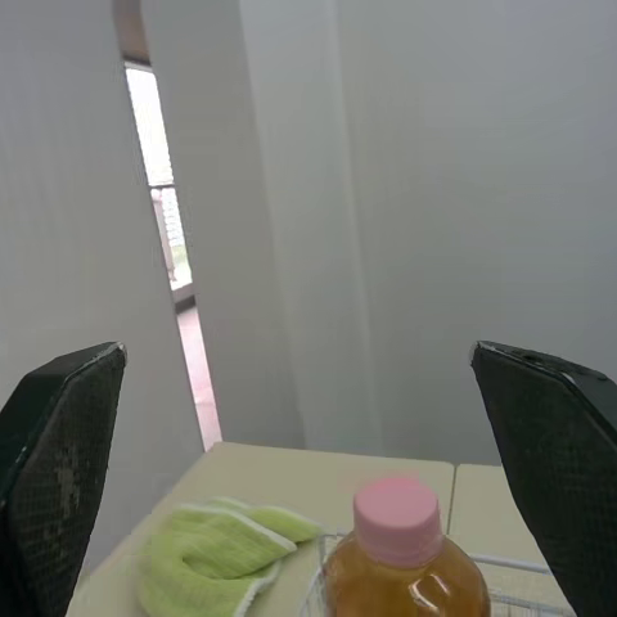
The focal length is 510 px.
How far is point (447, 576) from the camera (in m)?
0.18
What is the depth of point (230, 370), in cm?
97.1
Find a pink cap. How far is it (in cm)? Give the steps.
Location: (399, 505)
Edges: (394, 477), (400, 565)
Span in the image = sqrt((400 - 394)^2 + (565 - 477)^2) = 88 px
Physical span: about 3.0 cm
Depth = focal length * physical span / span in the image = 510 * 3.0 / 88 = 17.4 cm
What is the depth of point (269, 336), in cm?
91.2
